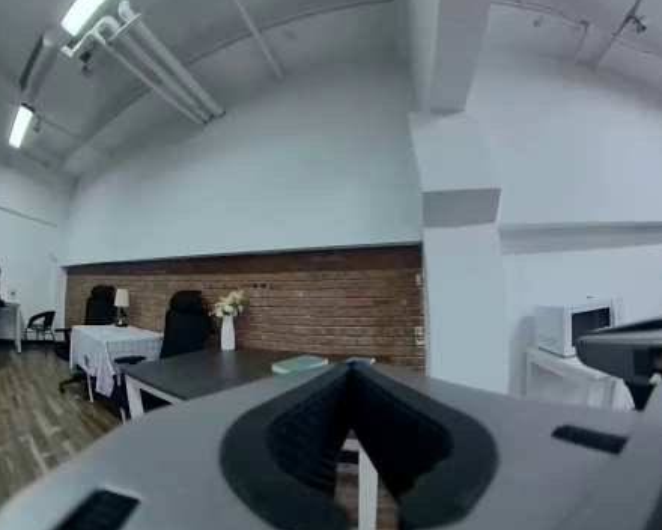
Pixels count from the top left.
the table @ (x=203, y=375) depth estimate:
920 mm
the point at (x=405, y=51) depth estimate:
1323 mm
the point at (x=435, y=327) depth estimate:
1056 mm
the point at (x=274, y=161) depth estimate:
1537 mm
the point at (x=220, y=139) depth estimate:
1752 mm
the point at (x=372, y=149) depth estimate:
1344 mm
